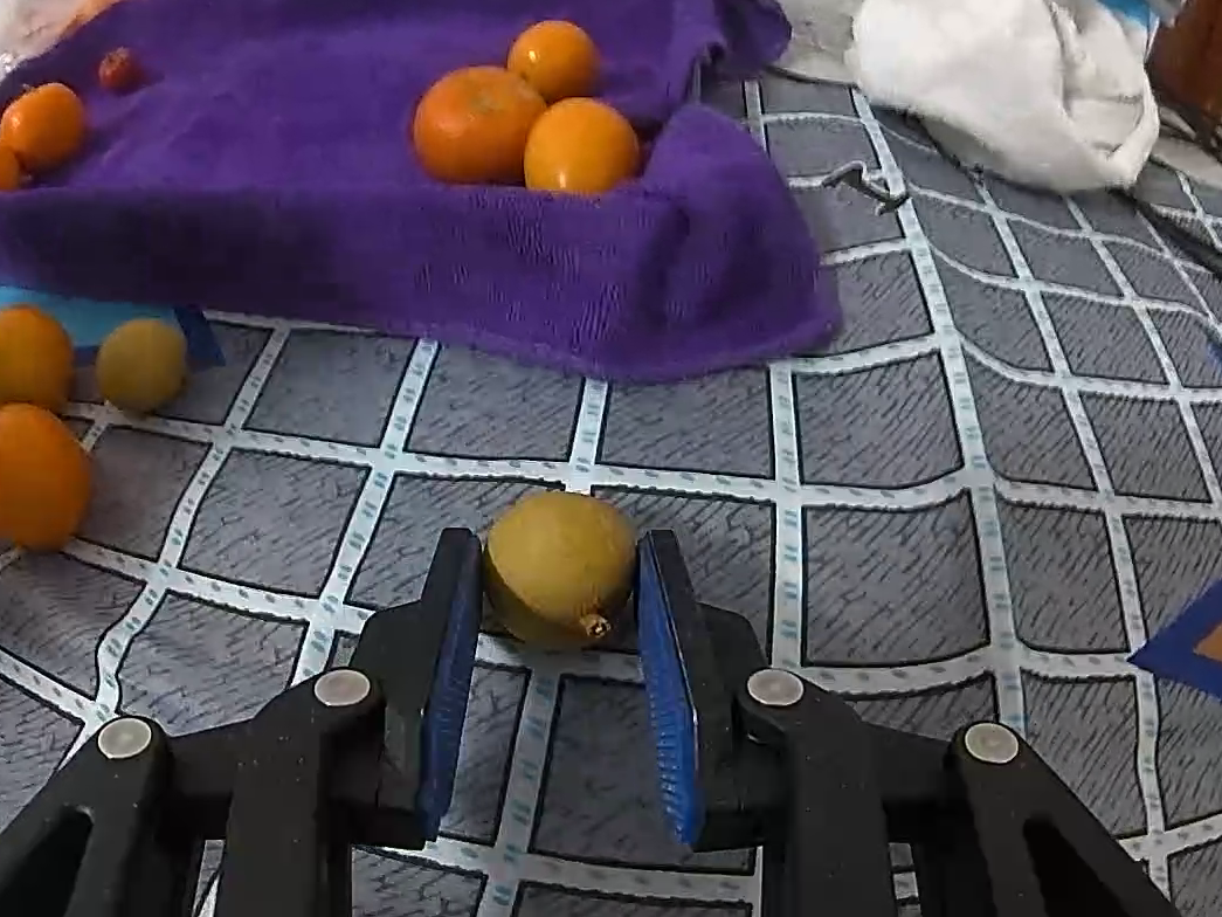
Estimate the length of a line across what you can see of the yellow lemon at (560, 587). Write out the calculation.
True size ≈ 2.6 cm
Endpoints: (560, 491), (560, 647)
Size in pixels = 647 − 491 = 156 px
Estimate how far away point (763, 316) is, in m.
0.17
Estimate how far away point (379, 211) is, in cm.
16.3
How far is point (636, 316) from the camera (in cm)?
15.8
